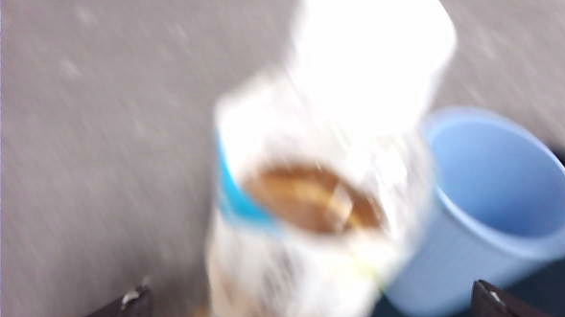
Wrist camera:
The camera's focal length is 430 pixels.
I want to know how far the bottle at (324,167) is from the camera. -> It's 103mm away.
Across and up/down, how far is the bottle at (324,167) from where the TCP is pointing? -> 2mm right and 40mm up, roughly.
